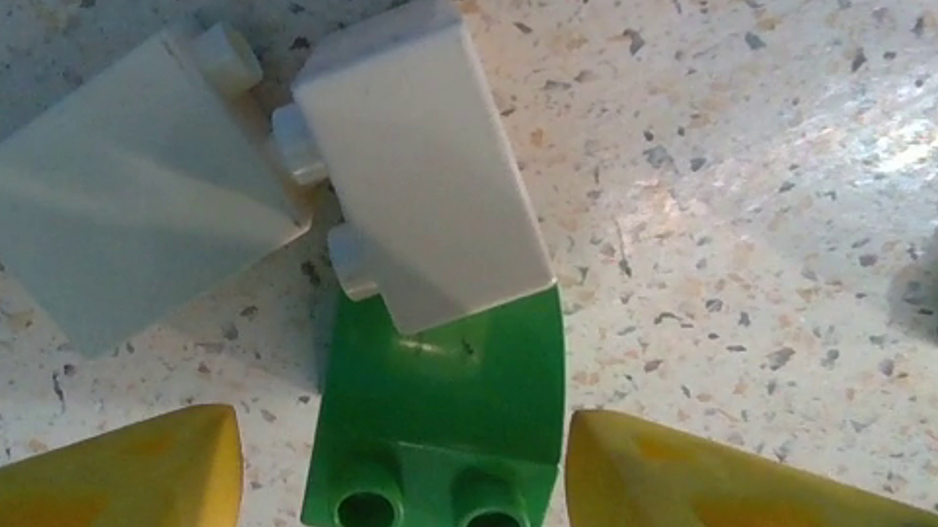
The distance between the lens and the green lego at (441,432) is 9.6 cm.
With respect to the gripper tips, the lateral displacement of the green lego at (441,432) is 0.5 cm to the right.
